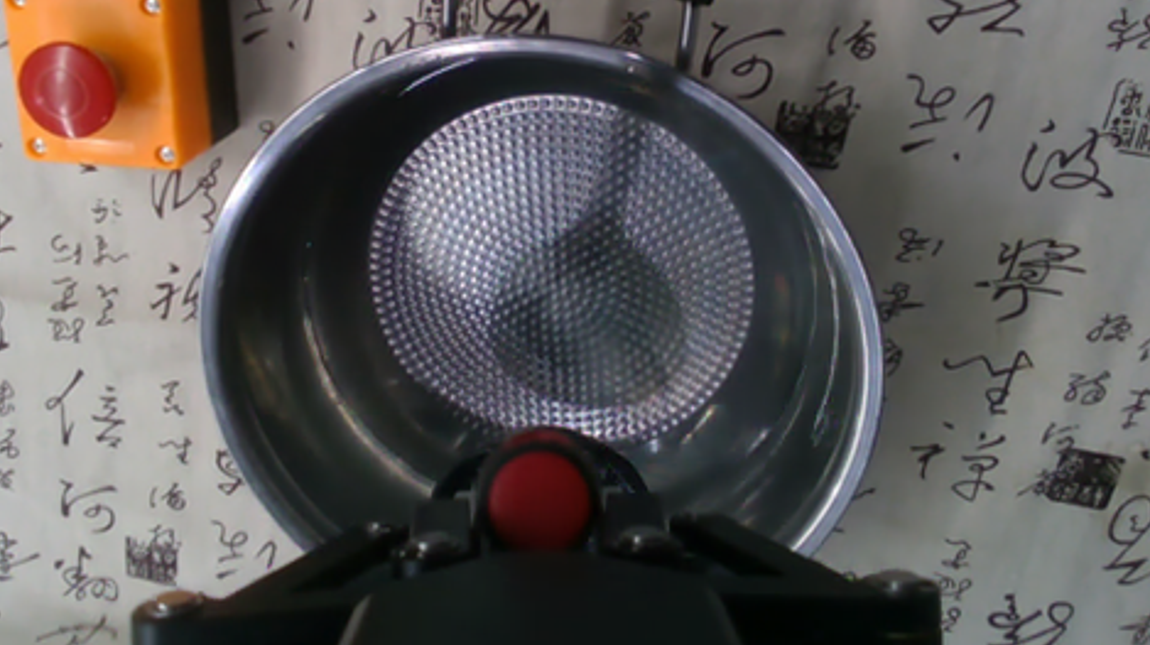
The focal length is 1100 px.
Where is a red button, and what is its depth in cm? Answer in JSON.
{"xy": [67, 79], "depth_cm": 45.0}
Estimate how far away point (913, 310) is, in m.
0.52
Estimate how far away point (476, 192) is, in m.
0.53
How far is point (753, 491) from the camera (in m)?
0.51
